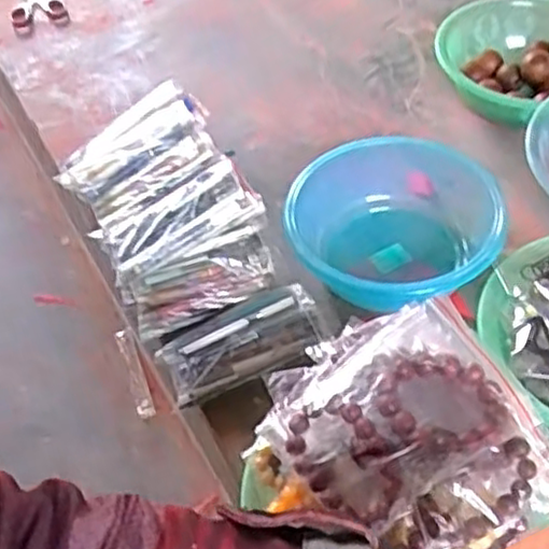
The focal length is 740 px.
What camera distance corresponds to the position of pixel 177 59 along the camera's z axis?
3.794 ft

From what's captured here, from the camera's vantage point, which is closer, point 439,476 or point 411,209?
point 439,476

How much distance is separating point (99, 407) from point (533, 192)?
62.8 centimetres

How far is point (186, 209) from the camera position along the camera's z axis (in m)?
0.756

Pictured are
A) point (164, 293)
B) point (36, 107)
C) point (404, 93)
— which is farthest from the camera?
point (36, 107)

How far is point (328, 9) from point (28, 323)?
70.2cm

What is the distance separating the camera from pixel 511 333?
2.251 ft

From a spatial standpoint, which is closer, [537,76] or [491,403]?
[491,403]

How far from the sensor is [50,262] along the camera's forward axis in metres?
1.169

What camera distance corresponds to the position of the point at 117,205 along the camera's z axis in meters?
0.816

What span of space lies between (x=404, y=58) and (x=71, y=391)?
650 millimetres

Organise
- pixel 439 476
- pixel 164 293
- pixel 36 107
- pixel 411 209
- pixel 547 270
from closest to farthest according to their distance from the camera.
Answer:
pixel 439 476 → pixel 547 270 → pixel 164 293 → pixel 411 209 → pixel 36 107

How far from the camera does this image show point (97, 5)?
4.014 ft

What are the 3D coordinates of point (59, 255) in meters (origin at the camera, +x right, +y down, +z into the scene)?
(-0.329, -0.027, 1.149)

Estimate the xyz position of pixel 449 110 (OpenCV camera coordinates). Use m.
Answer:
(0.235, -0.219, 1.000)

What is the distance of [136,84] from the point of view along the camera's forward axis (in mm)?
1088

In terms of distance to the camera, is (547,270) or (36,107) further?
(36,107)

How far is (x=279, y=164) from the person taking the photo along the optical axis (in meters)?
0.991

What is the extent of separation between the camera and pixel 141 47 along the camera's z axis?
44.12 inches

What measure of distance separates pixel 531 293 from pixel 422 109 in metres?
0.379

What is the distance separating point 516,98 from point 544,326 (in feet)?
1.192

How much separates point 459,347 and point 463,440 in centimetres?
6.9

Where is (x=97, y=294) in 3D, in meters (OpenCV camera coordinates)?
(-0.259, 0.031, 1.093)
